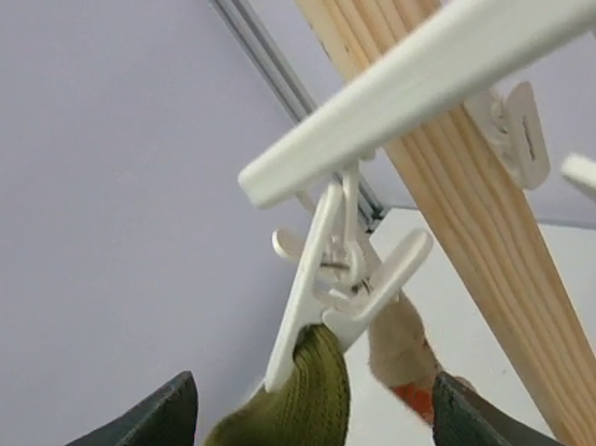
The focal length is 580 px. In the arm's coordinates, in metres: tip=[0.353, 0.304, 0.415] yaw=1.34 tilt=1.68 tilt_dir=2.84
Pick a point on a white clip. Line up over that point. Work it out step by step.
White clip: pixel (333, 256)
Going straight down, the gripper lands at: (312, 386)
Error right in the picture: about 0.018 m
Error up in the picture: about 0.022 m
Picture right, in the arm's axes = (cos(yaw), sin(yaw)) = (cos(1.34), sin(1.34)) = (0.229, 0.973)
Picture up, in the arm's axes = (-sin(yaw), cos(yaw)) = (-0.973, 0.229)
Move = error right * picture right + error up * picture up = 0.018 * (0.229, 0.973) + 0.022 * (-0.973, 0.229) = (-0.017, 0.023) m
New position = tip + move = (0.353, 0.304) + (-0.017, 0.023) = (0.336, 0.327) m
Length of the move = sqrt((-0.017)^2 + 0.023^2) = 0.029 m
Lined up before moving (within 0.02 m)? 0.029 >= 0.02, so no
